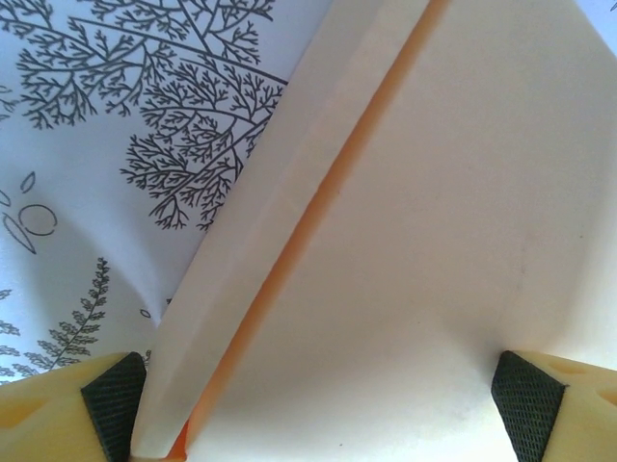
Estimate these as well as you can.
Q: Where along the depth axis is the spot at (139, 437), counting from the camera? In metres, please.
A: 0.08 metres
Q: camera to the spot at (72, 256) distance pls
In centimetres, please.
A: 9 centimetres
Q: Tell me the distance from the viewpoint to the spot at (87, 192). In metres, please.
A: 0.08 metres
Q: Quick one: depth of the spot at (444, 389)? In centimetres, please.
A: 11 centimetres
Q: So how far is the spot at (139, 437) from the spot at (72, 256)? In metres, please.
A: 0.04 metres
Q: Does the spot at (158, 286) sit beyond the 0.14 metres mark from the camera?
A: No
